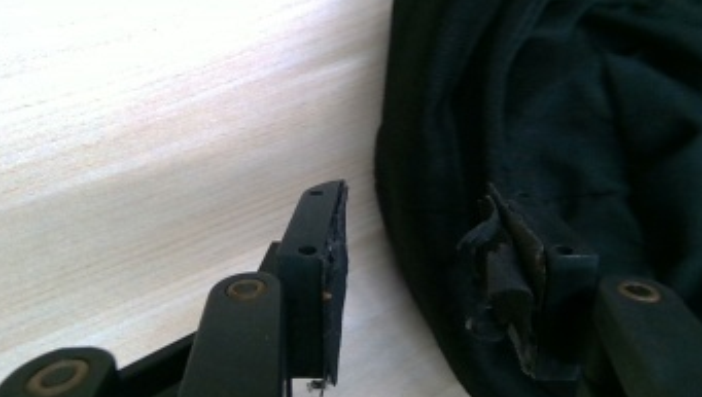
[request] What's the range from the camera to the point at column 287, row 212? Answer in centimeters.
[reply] 15.4 centimeters
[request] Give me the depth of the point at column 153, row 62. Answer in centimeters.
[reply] 14.3 centimeters
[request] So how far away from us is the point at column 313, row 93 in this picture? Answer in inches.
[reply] 6.2 inches
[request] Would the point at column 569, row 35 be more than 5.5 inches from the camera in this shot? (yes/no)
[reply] Yes
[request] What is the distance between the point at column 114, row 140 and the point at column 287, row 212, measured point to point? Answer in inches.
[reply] 2.2 inches
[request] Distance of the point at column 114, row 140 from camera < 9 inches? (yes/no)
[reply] Yes
